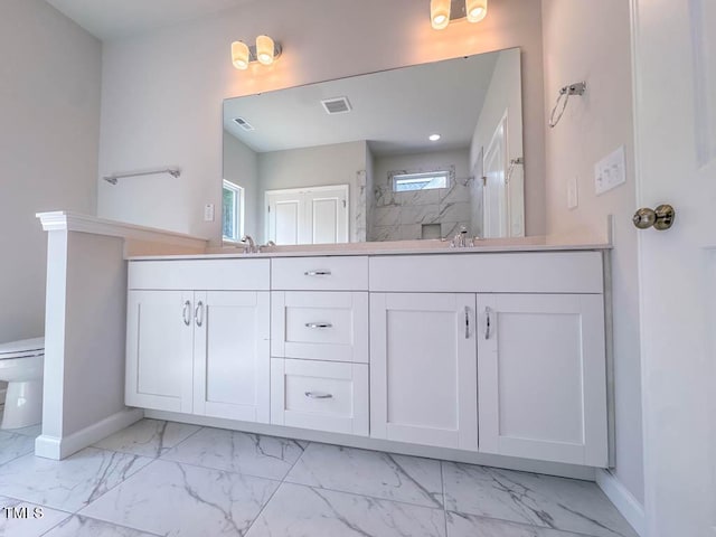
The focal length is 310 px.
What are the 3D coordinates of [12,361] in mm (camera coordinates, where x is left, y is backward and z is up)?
(1624, -1450, -439)

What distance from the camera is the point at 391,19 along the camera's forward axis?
1.78 m

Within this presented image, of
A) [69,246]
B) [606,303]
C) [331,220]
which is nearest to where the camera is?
[606,303]

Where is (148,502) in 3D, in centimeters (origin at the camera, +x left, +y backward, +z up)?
(71, -104, -79)

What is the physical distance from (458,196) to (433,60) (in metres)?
0.76

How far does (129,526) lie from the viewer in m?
0.95

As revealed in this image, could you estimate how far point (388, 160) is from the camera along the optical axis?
5.91ft

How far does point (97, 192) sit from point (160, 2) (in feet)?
4.64

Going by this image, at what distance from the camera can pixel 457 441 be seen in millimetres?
1166

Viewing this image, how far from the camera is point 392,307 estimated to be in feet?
4.11

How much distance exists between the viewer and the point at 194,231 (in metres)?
2.12

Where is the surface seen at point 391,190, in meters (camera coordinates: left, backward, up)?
(-0.19, -1.79, 0.45)

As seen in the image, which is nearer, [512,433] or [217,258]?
[512,433]

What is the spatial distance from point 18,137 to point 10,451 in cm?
184

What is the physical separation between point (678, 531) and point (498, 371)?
0.54 metres

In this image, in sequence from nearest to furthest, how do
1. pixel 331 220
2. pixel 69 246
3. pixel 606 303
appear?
pixel 606 303, pixel 69 246, pixel 331 220

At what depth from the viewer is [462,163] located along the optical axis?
171cm

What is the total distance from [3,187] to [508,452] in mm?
3034

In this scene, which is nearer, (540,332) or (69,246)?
(540,332)

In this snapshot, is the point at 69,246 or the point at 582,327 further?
the point at 69,246

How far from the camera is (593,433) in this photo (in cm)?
106

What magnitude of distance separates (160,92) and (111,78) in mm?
527

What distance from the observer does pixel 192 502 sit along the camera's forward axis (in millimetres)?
1046
